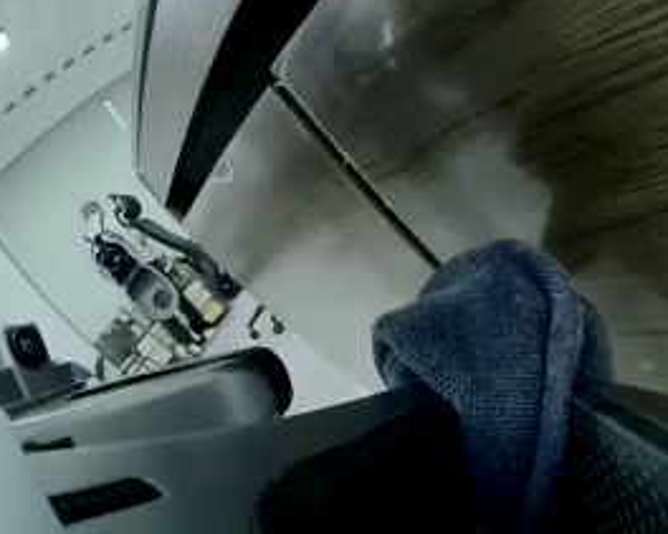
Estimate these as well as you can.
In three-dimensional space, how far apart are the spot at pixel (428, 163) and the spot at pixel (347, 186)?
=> roughly 58 millimetres
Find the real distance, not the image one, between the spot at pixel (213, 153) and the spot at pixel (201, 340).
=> roughly 3506 millimetres
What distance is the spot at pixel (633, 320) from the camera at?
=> roughly 136 millimetres
